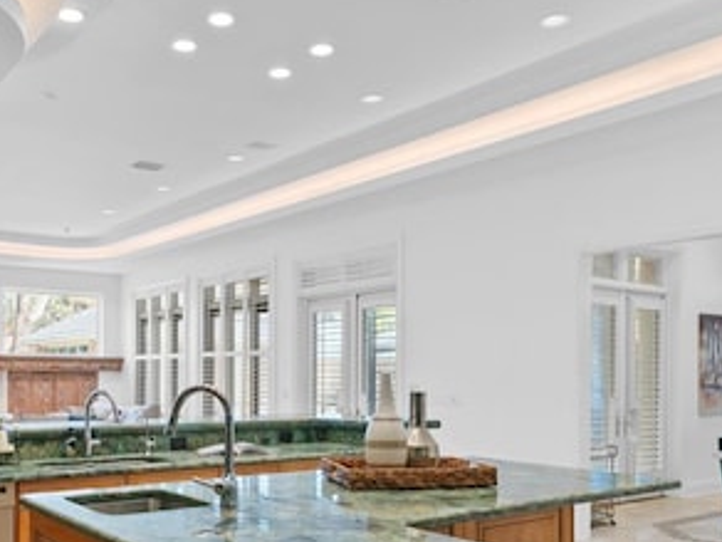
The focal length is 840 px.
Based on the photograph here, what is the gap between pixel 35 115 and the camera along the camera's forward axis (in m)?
6.07

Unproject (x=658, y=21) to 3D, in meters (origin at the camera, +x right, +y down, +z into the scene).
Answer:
(1.58, -1.33, 4.99)

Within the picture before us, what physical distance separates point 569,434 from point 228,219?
4.45 m

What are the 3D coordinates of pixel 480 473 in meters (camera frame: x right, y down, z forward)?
(0.41, 0.71, 2.93)

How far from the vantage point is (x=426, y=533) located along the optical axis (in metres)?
2.11

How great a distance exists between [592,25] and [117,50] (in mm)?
2698

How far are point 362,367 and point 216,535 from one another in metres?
6.22

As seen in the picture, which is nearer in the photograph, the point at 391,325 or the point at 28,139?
the point at 28,139

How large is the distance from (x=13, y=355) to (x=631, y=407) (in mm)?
7430

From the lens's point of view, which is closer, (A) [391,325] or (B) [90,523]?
(B) [90,523]

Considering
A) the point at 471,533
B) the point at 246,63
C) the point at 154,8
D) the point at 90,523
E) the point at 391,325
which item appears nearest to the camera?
the point at 90,523

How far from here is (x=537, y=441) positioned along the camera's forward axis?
259 inches

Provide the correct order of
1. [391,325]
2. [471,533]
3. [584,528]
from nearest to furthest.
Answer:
[471,533] < [584,528] < [391,325]

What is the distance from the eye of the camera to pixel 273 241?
908cm

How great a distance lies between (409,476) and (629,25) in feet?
10.8

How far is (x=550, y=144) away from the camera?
6530 millimetres

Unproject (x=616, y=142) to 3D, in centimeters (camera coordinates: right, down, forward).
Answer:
(175, -87, 628)

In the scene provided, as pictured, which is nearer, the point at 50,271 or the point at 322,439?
the point at 322,439

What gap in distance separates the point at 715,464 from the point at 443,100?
556 cm

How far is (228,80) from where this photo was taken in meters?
5.59

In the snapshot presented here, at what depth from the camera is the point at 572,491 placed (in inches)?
113

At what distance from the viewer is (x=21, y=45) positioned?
424 cm

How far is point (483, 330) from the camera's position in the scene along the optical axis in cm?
706
